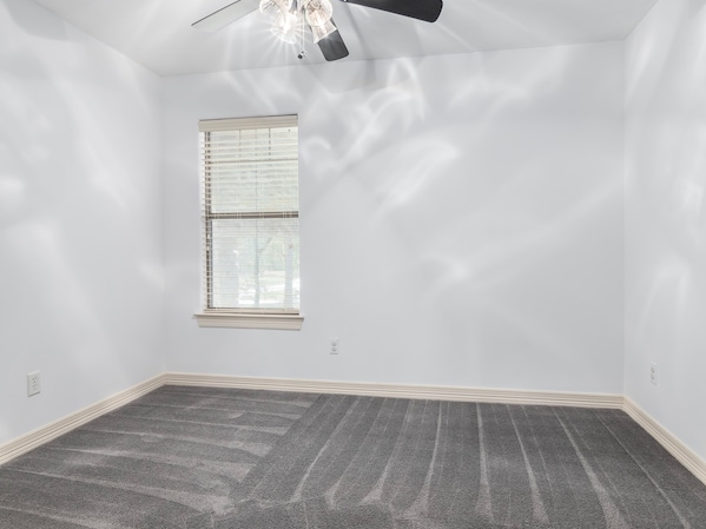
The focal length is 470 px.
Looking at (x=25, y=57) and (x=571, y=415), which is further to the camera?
(x=571, y=415)

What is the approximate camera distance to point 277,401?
3.34 metres

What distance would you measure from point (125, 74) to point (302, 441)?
109 inches

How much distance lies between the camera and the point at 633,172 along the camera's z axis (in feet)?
9.89

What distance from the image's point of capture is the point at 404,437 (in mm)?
2687

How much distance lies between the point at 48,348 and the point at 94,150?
1270 mm

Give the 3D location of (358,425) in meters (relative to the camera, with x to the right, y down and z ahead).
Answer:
(0.04, 0.98, 2.87)

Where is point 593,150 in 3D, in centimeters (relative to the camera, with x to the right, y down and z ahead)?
(161, -77, 319)

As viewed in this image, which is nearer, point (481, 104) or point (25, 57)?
point (25, 57)

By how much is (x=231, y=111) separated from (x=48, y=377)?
224 centimetres

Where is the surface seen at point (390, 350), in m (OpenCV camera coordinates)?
(0.28, 0.63, 3.47)

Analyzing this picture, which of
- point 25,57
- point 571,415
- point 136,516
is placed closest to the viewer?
point 136,516

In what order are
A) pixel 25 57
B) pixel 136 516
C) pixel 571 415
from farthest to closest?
pixel 571 415 > pixel 25 57 > pixel 136 516

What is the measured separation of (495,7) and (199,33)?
1798 mm

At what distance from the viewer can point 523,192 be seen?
3.27 metres

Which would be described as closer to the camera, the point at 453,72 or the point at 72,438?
the point at 72,438

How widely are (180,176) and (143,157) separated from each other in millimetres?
318

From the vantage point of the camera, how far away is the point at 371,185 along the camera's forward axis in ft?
11.4

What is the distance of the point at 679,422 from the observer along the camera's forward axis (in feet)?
7.96

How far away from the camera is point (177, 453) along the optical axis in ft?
8.13

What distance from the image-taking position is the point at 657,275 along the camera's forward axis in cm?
268

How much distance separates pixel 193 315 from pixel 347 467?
6.46 ft

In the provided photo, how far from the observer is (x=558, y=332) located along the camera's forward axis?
3.25 m
